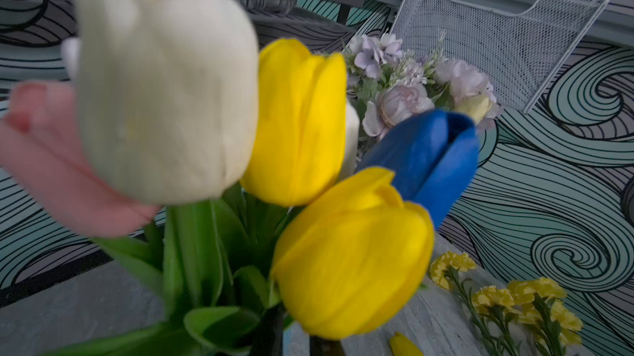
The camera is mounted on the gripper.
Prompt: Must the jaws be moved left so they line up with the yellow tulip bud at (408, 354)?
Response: No

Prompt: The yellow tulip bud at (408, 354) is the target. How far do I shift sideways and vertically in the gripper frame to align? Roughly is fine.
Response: Right 15 cm, then down 27 cm

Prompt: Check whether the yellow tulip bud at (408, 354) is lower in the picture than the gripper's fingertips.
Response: Yes

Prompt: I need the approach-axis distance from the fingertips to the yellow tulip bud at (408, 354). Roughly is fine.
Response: 12 cm

